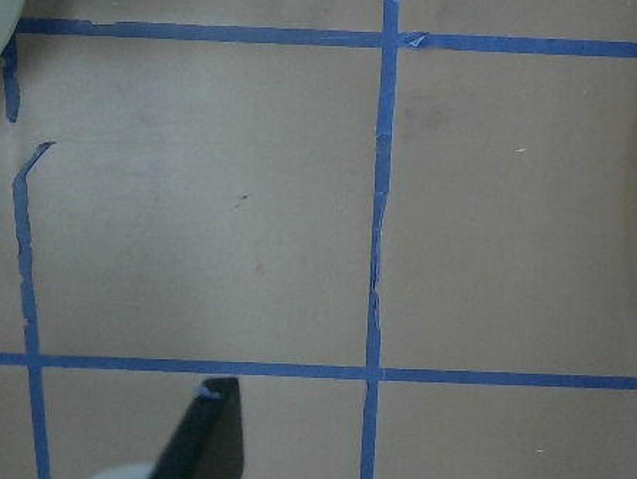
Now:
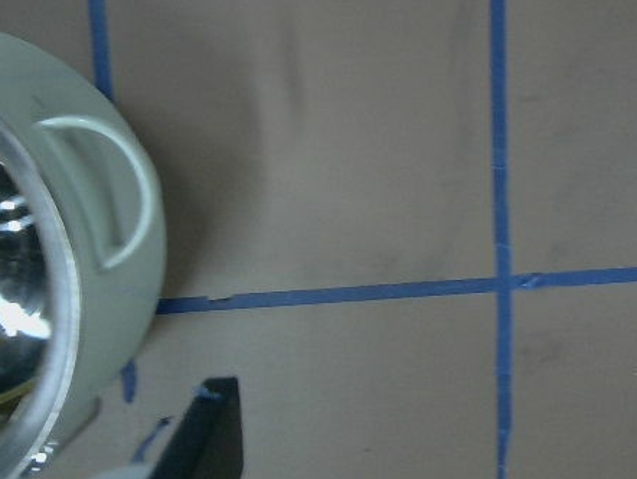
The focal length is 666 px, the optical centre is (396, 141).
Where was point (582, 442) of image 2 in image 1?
[457, 214]
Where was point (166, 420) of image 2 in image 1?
[48, 144]
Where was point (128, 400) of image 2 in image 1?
[12, 120]
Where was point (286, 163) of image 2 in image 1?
out of view
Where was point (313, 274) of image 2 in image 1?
[196, 9]
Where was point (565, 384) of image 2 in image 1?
[444, 153]
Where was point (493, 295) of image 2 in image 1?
[379, 51]
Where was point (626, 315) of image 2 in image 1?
[512, 87]
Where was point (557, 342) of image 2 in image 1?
[439, 108]
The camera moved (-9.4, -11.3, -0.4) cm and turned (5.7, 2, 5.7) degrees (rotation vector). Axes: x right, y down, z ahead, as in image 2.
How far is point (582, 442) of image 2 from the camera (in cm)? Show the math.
In image 1: (457, 214)
Lens distortion: small
Corrected for the turn = (457, 214) rotated by (-5.7, -2, -5.7) degrees = (445, 276)
Parallax in y = 276 - 442 = -166 px
Pixels from centre = 276 - 141 = 135 px
Depth = (focal length * move down - pixels from centre * move ahead) / parallax = (666 * (-11.3) - 135 * (-0.4)) / (-166) = (-7525.8 - (-54)) / (-166) = -7471.8 / (-166) = 45.0 cm
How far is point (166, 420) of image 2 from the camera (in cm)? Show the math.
In image 1: (48, 144)
Lens distortion: small
Corrected for the turn = (48, 144) rotated by (-5.7, -2, -5.7) degrees = (20, 248)
Parallax in y = 248 - 420 = -172 px
Pixels from centre = 248 - 141 = 107 px
Depth = (focal length * move down - pixels from centre * move ahead) / parallax = (666 * (-11.3) - 107 * (-0.4)) / (-172) = (-7525.8 - (-42.8)) / (-172) = -7483 / (-172) = 43.5 cm
